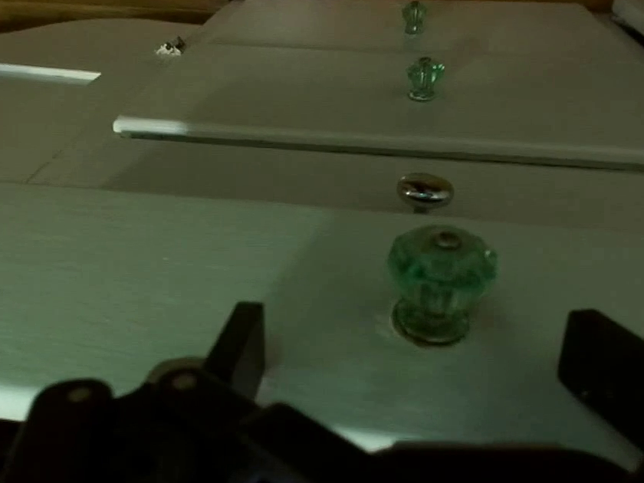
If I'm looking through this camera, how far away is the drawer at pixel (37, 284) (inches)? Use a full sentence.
The depth of the drawer at pixel (37, 284) is 7.2 inches.

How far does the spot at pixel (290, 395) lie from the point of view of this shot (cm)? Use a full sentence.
The spot at pixel (290, 395) lies at roughly 15.0 centimeters from the camera.

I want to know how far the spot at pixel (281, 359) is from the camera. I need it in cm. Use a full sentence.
The camera sees the spot at pixel (281, 359) at a depth of 16.0 centimeters.

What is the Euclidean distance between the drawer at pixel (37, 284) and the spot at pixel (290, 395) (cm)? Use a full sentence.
Measured point to point, the drawer at pixel (37, 284) and the spot at pixel (290, 395) are 9.6 centimeters apart.

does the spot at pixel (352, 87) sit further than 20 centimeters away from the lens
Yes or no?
Yes.

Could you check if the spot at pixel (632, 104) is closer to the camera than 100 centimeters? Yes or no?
Yes.

